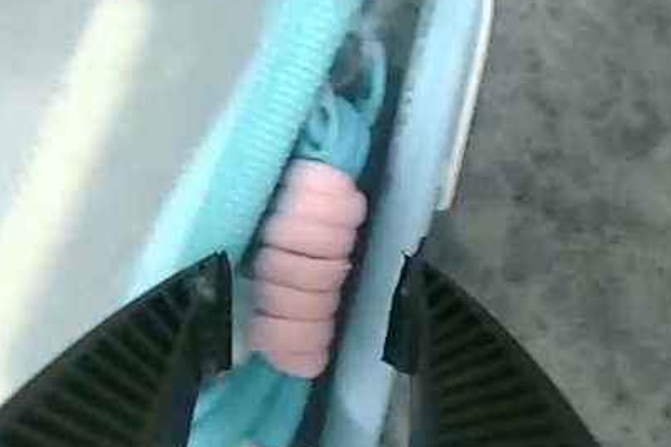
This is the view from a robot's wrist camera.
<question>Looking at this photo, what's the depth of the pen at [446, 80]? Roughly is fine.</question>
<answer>141 millimetres.</answer>
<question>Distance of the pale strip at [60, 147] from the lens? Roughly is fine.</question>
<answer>143 millimetres.</answer>
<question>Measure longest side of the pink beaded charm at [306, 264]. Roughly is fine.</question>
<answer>37 millimetres.</answer>
